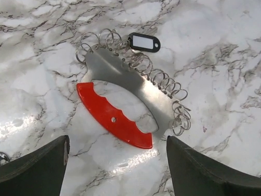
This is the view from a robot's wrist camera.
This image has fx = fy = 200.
| fingertips → the black tag at (143, 42) (cm) | 17 |
